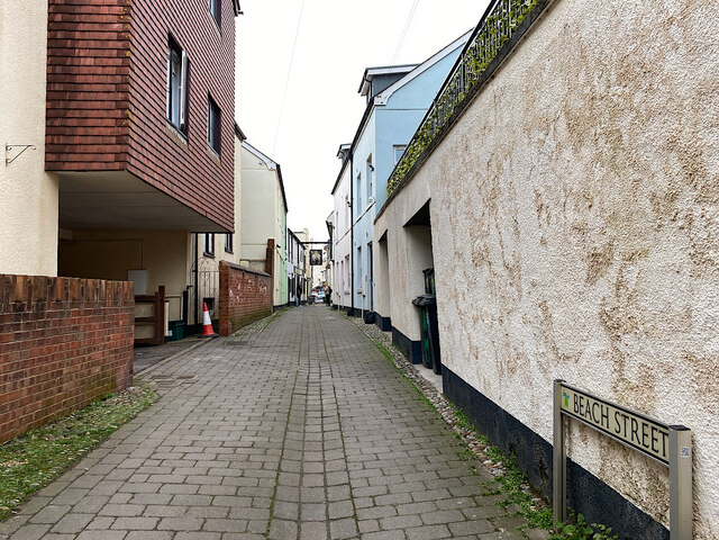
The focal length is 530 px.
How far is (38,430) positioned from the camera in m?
4.65

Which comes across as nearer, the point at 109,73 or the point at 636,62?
the point at 636,62

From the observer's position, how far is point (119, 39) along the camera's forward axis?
6.96 m

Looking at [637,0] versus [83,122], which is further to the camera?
[83,122]

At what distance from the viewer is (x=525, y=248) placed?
3.63m

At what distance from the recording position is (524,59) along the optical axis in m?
3.63

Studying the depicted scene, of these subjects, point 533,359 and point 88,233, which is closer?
point 533,359

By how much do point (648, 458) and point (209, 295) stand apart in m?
14.3

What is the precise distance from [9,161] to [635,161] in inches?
254

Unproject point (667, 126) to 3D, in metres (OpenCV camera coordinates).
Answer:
(1.22, -0.56, 2.11)

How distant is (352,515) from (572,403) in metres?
1.57

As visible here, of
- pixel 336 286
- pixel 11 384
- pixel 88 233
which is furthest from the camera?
pixel 336 286

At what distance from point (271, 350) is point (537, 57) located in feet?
27.9

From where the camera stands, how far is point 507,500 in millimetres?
3506

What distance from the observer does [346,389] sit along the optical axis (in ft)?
23.3

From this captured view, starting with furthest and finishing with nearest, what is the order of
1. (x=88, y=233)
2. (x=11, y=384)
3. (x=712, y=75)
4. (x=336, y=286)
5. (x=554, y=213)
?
(x=336, y=286) > (x=88, y=233) > (x=11, y=384) > (x=554, y=213) > (x=712, y=75)

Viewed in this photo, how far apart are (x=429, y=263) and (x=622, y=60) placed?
21.1 ft

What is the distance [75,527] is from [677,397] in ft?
10.4

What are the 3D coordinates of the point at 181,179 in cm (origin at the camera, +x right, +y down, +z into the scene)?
(-309, -157, 927)

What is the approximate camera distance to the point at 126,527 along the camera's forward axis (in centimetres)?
307

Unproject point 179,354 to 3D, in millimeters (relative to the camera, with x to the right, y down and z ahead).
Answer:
(-3319, 1561, 9844)

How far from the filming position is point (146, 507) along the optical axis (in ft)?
10.9

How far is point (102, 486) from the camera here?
3.64 metres
